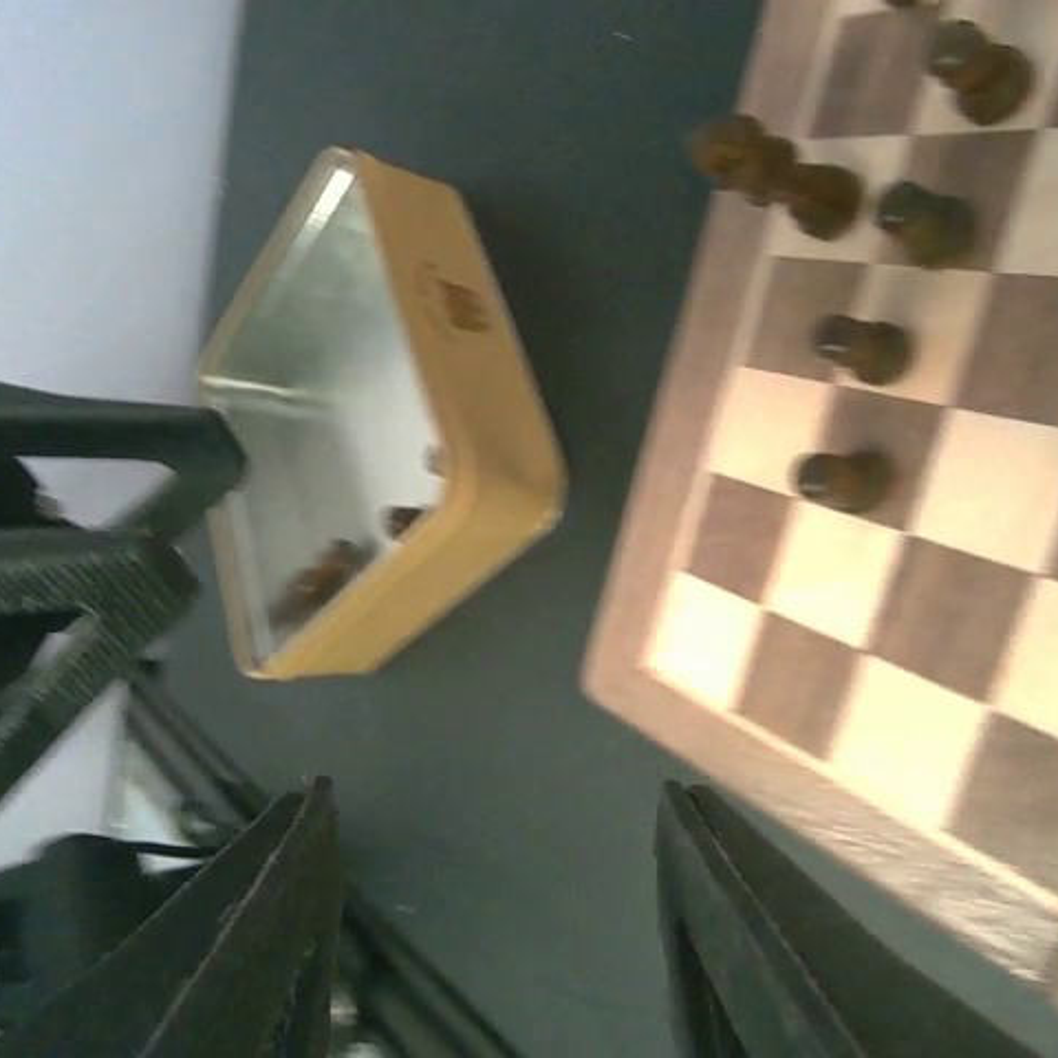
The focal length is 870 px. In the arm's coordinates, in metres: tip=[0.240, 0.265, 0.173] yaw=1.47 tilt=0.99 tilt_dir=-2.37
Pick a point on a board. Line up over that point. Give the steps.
Board: at (953, 660)
Where the gripper would land: (993, 728)
Gap right in the picture ≈ -0.006 m
Gap up in the picture ≈ 0.014 m
Picture right, in the arm's axes = (cos(yaw), sin(yaw)) = (cos(1.47), sin(1.47)) = (0.101, 0.995)
Picture up, in the arm's axes = (-sin(yaw), cos(yaw)) = (-0.995, 0.101)
Move = gap right × picture right + gap up × picture up = -0.006 × (0.101, 0.995) + 0.014 × (-0.995, 0.101) = (-0.015, -0.005) m
Target = tip + move = (0.240, 0.265) + (-0.015, -0.005) = (0.225, 0.260) m
Length of the move = √((-0.015)² + (-0.005)²) = 0.016 m
Already lined up (within 0.02 m)? 0.016 < 0.02, so yes
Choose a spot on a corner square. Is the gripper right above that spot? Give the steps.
Corner square: at (1041, 799)
Where the gripper would land: (993, 728)
Gap right in the picture ≈ 0.008 m
Gap up in the picture ≈ -0.014 m
Picture right, in the arm's axes = (cos(yaw), sin(yaw)) = (cos(1.47), sin(1.47)) = (0.101, 0.995)
Picture up, in the arm's axes = (-sin(yaw), cos(yaw)) = (-0.995, 0.101)
Move = gap right × picture right + gap up × picture up = 0.008 × (0.101, 0.995) + (-0.014) × (-0.995, 0.101) = (0.015, 0.007) m
Target = tip + move = (0.240, 0.265) + (0.015, 0.007) = (0.255, 0.272) m
Length of the move = √(0.015² + 0.007²) = 0.017 m
Lined up (within 0.02 m)? 0.017 < 0.02, so yes
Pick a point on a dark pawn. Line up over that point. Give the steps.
Dark pawn: at (845, 483)
Where the gripper would land: (993, 728)
Gap right in the picture ≈ -0.021 m
Gap up in the picture ≈ 0.054 m
Picture right, in the arm's axes = (cos(yaw), sin(yaw)) = (cos(1.47), sin(1.47)) = (0.101, 0.995)
Picture up, in the arm's axes = (-sin(yaw), cos(yaw)) = (-0.995, 0.101)
Move = gap right × picture right + gap up × picture up = -0.021 × (0.101, 0.995) + 0.054 × (-0.995, 0.101) = (-0.056, -0.015) m
Target = tip + move = (0.240, 0.265) + (-0.056, -0.015) = (0.184, 0.250) m
Length of the move = √((-0.056)² + (-0.015)²) = 0.058 m
Already lined up (within 0.02 m)? 0.058 ≥ 0.02, so no
